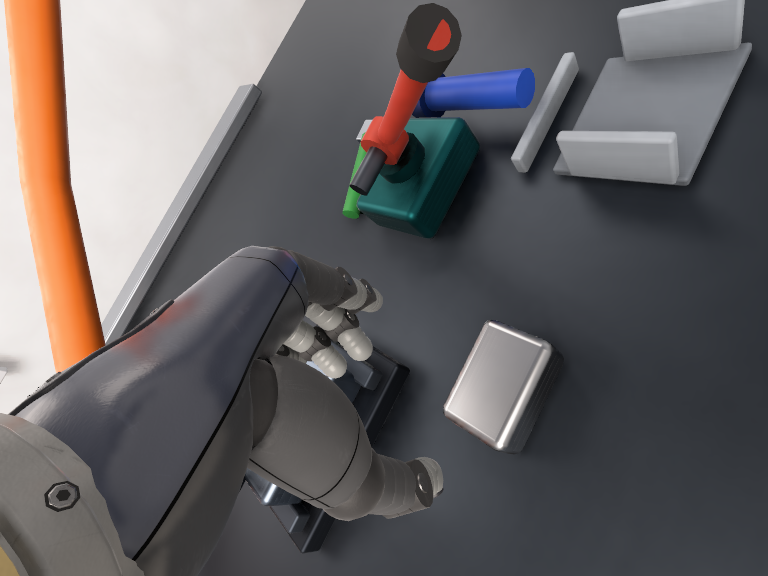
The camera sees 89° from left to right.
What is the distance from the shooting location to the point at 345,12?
2.737 feet

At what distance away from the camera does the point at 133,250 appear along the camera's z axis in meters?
1.701

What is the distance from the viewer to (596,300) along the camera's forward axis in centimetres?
31.7

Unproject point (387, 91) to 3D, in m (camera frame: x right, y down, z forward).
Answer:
(0.006, -0.314, 0.619)

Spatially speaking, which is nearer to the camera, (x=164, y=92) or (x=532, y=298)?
(x=532, y=298)

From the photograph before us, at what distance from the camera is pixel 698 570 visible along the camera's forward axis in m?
0.228

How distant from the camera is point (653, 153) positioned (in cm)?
28.8

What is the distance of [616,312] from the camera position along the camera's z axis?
30.4 cm

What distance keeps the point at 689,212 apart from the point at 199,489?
367 mm

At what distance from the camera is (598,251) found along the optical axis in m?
0.330

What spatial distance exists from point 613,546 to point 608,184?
0.926 ft

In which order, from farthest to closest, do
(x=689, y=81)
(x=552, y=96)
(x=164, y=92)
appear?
(x=164, y=92), (x=552, y=96), (x=689, y=81)

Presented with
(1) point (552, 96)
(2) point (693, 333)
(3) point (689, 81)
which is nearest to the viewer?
(2) point (693, 333)

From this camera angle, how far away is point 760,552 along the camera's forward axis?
0.710 feet

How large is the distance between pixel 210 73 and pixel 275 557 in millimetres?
1893

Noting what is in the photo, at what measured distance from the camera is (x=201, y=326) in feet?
0.296

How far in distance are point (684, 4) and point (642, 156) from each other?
0.127m

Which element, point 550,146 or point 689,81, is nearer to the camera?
point 689,81

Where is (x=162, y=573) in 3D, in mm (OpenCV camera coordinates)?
(-36, 47, 63)

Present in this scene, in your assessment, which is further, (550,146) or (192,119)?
(192,119)

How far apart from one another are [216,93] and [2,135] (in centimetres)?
77.4

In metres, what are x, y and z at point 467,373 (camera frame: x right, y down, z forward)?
(0.067, 0.069, 0.311)

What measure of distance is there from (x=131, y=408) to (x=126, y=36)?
1959 mm
